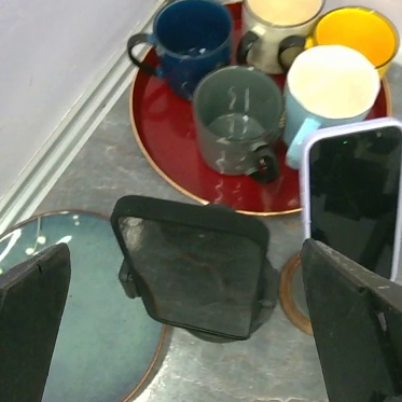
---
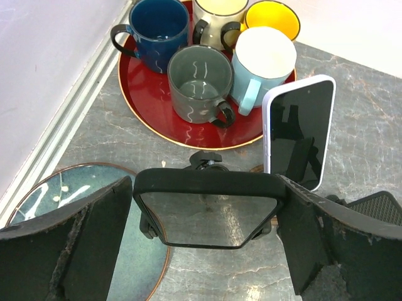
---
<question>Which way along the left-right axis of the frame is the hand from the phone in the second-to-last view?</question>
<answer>left</answer>
